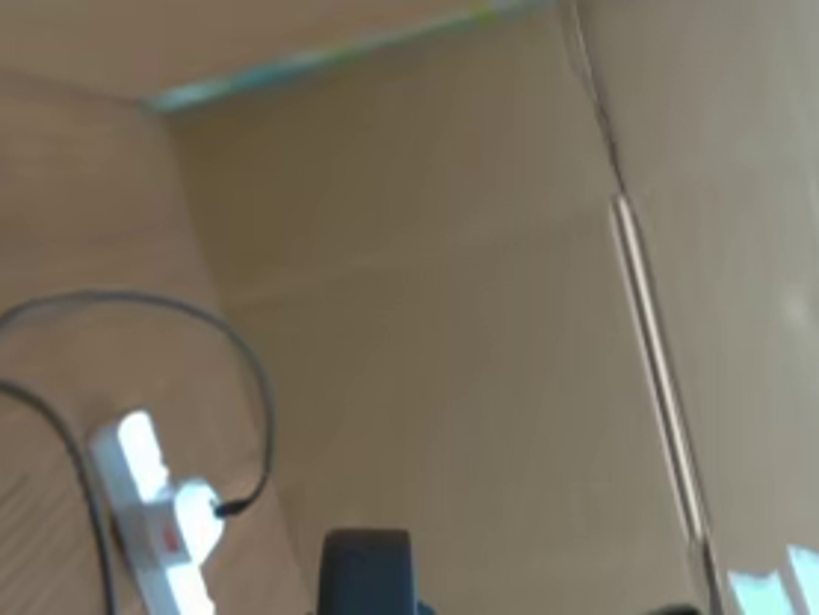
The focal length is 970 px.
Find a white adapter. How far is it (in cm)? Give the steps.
Pixel: (167, 510)
Endpoints: (136, 573), (214, 546)
Size in pixels = √((214 - 136)² + (573 - 546)²) = 83 px
Real size ≈ 5.9 cm
Depth = focal length · real size / size in pixels = 970 · 5.9 / 83 = 69.0 cm
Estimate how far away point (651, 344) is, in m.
1.01
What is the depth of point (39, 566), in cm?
54.8
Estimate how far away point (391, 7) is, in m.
0.85
